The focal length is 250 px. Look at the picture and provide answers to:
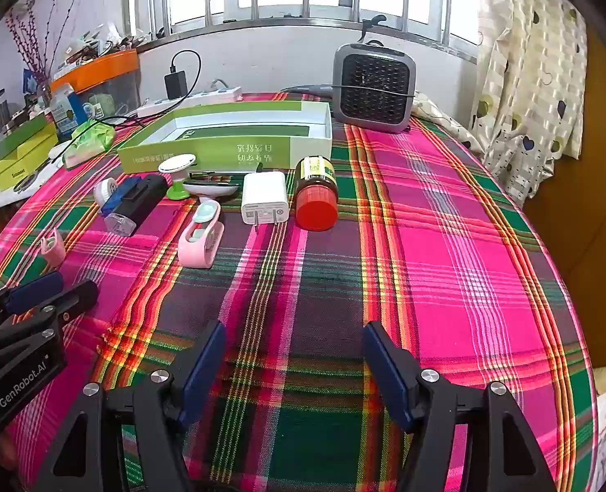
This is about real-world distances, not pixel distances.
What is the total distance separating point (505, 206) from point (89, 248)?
421 mm

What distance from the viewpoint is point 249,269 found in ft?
0.49

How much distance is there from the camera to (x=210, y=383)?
0.274 ft

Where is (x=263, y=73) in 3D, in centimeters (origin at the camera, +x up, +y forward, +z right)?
(49.7, 59.6, -10.6)

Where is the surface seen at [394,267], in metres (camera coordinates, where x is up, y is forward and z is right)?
(-0.013, 0.153, 0.058)

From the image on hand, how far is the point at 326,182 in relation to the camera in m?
0.17

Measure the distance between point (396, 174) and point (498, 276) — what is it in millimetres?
142

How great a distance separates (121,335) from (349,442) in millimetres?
132

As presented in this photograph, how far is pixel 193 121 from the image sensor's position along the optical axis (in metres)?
0.33

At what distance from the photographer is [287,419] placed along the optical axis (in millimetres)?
90

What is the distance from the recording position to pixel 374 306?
0.13 meters

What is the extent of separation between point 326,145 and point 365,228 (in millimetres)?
90

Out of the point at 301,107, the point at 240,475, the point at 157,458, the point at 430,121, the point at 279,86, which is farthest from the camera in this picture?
the point at 279,86

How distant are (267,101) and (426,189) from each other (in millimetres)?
241

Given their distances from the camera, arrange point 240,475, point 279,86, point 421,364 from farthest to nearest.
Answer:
1. point 279,86
2. point 421,364
3. point 240,475

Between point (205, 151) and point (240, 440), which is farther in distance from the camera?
point (205, 151)

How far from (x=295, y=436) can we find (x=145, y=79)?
936 mm

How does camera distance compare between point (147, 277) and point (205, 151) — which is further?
point (205, 151)

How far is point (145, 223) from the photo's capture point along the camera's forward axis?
178 millimetres

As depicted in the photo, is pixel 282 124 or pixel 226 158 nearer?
pixel 226 158

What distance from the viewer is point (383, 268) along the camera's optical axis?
0.499 ft

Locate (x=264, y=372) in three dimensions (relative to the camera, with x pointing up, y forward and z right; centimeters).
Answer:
(-5.8, 10.5, -1.7)

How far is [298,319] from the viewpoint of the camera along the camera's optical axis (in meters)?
0.13
